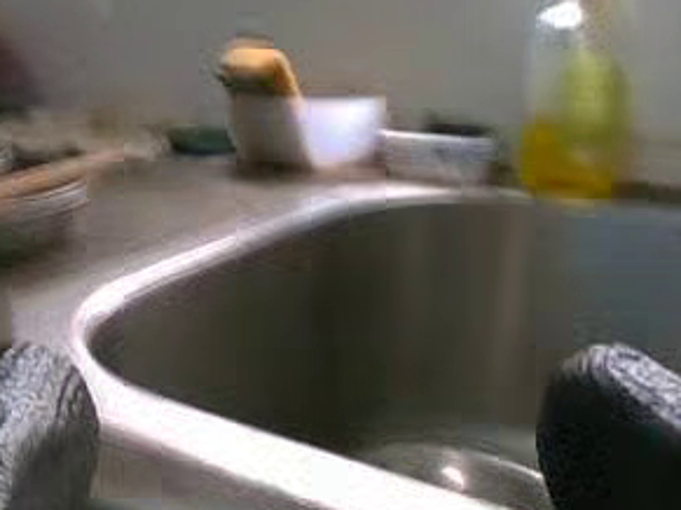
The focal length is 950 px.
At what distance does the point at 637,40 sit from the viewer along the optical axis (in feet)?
2.34

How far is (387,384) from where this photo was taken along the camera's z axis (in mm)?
675

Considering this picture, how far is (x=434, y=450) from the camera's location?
675 mm

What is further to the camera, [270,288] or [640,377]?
[270,288]

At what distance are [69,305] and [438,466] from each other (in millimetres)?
286

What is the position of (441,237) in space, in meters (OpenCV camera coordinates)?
(0.069, -0.012, 0.679)

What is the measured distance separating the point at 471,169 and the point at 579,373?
62.0 centimetres

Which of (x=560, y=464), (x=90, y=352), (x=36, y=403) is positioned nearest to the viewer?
(x=36, y=403)

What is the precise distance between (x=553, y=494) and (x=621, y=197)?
62.8cm

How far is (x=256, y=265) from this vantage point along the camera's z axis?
1.754ft

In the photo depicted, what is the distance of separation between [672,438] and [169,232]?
47.0 centimetres

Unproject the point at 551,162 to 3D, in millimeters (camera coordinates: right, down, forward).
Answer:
(145, -64, 688)

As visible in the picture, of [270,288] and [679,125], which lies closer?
[270,288]

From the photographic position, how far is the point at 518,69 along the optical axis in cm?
75.2

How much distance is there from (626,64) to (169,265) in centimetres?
37.3

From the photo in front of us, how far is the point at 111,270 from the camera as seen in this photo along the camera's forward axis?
45.3cm

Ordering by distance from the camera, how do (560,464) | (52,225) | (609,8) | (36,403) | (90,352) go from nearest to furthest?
(36,403), (560,464), (90,352), (52,225), (609,8)

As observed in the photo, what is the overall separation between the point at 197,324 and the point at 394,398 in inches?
9.33

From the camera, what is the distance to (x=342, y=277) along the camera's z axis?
624 mm

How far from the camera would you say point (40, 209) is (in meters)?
0.45

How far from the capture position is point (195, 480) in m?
0.26

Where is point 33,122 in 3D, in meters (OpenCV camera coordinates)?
(-0.292, -0.126, 0.882)

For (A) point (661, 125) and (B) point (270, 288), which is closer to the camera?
(B) point (270, 288)
